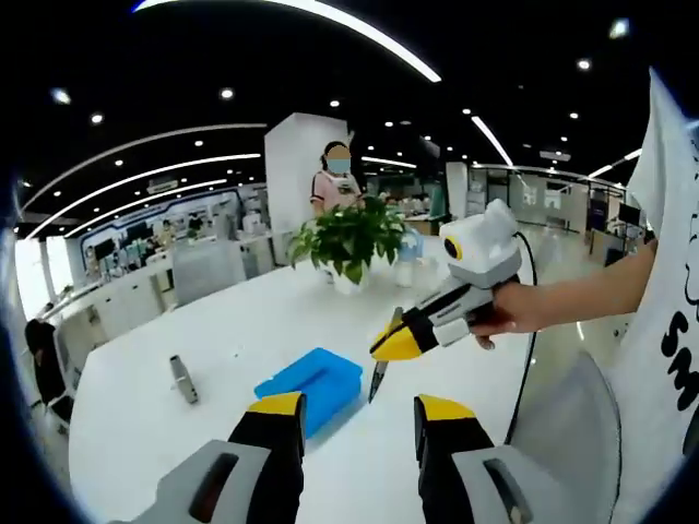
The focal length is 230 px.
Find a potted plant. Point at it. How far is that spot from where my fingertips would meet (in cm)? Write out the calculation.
Where the fingertips would meet: pixel (369, 391), depth ≈ 11.6 cm
Potted plant: pixel (343, 239), depth ≈ 66.5 cm
Ahead = object depth − fingertip depth = 66.5 − 11.6 = 54.9 cm
Right of the fingertips ≈ -6.0 cm
Down from the fingertips ≈ -18.7 cm
Distance = √(ahead² + right² + down²) = √(54.9² + (-6.0)² + (-18.7)²) = 58.3 cm
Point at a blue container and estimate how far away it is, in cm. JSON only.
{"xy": [329, 379], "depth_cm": 43.2}
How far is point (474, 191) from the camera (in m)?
4.963
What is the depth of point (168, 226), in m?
3.661
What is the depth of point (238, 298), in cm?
83.9
